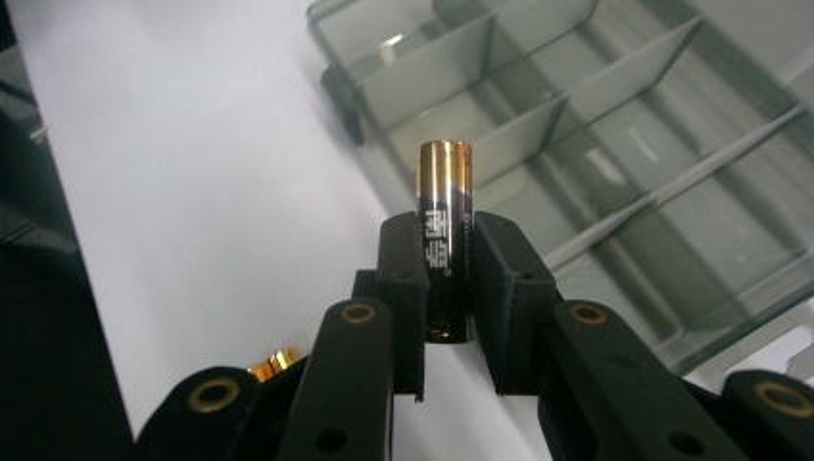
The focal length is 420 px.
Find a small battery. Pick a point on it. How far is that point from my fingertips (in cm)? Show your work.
Where the fingertips would meet: at (439, 254), depth ≈ 11.2 cm
Small battery: at (444, 156), depth ≈ 9.5 cm
Forward = object depth − fingertip depth = 9.5 − 11.2 = -1.7 cm
Right of the fingertips ≈ 0.0 cm
Down from the fingertips ≈ -2.3 cm
Total distance = √(forward² + right² + down²) = √((-1.7)² + 0.0² + (-2.3)²) = 2.9 cm
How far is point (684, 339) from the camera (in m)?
0.158
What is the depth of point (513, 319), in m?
0.073
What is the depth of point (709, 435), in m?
0.047
